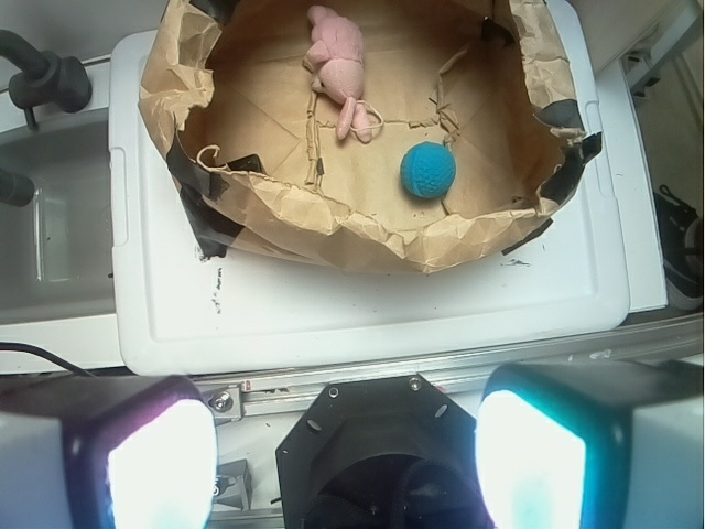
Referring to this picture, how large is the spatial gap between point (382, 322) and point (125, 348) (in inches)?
8.35

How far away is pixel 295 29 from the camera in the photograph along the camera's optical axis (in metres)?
0.295

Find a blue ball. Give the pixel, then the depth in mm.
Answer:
(426, 170), 263 mm

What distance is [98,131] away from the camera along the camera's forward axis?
314 mm

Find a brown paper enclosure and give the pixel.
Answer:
(331, 226)

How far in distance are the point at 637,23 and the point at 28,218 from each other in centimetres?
52.8

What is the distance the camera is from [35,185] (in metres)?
0.313

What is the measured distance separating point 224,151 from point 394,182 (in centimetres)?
14.3

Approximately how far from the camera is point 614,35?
260mm

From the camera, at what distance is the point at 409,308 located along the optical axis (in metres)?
0.287

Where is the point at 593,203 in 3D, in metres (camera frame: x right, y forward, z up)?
(0.214, 0.289, 0.055)

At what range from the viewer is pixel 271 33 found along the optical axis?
0.973ft

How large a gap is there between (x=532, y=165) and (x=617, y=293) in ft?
0.416

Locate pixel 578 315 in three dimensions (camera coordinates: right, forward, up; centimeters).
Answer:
(19.5, 28.2, -3.7)

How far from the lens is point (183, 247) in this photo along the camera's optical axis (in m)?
0.298

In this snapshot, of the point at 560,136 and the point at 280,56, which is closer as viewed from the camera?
the point at 560,136

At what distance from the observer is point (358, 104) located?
0.288 m

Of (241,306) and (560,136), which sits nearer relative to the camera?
(560,136)

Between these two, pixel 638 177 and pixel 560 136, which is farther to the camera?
pixel 638 177
